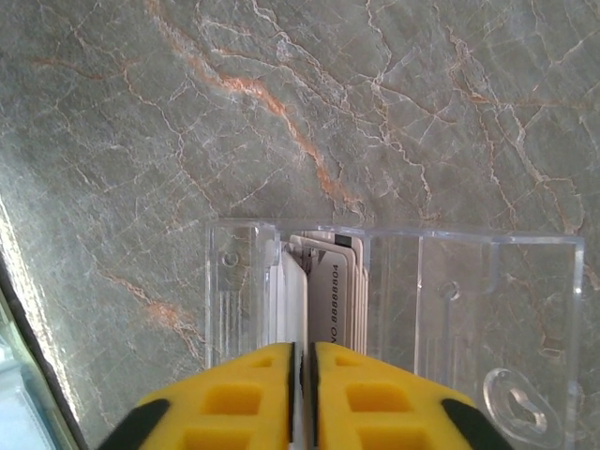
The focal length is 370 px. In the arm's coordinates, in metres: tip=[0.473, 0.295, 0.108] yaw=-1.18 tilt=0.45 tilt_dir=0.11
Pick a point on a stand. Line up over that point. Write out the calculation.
Stand: pixel (441, 281)
Going straight down, the gripper lands at: (281, 290)
Error right in the picture ≈ 0.082 m
Error up in the picture ≈ 0.002 m
Picture right, in the arm's axes = (cos(yaw), sin(yaw)) = (cos(-1.18), sin(-1.18)) = (0.381, -0.925)
Picture up, in the arm's axes = (-sin(yaw), cos(yaw)) = (0.925, 0.381)
Move = error right × picture right + error up × picture up = 0.082 × (0.381, -0.925) + 0.002 × (0.925, 0.381) = (0.033, -0.075) m
Goal = tip + move = (0.473, 0.295) + (0.033, -0.075) = (0.506, 0.220) m
Distance to move = √(0.033² + (-0.075)²) = 0.082 m
Lined up before the move (within 0.02 m)? 0.082 ≥ 0.02, so no
